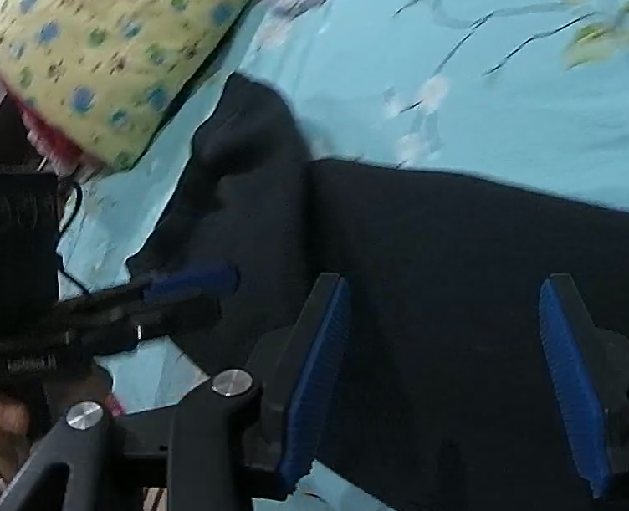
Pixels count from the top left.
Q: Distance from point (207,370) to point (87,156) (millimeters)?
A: They're about 448 mm apart.
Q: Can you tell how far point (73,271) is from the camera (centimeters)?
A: It's 64.9 cm away.
